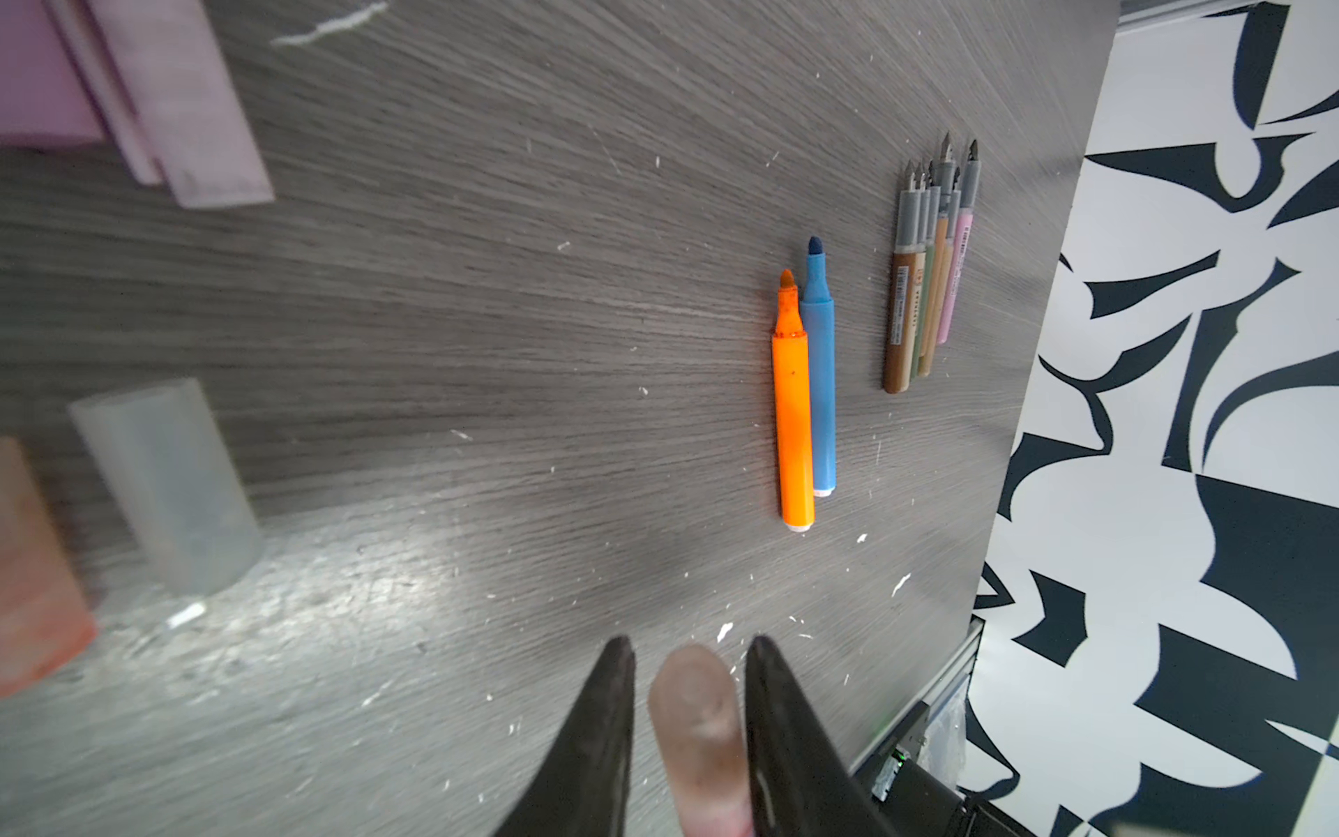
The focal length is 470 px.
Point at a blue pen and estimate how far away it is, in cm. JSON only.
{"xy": [816, 306], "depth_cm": 20.9}
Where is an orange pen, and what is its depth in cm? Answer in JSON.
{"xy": [788, 338], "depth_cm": 20.0}
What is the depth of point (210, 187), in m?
0.079
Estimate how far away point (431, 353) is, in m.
0.118
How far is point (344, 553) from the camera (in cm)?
11.3
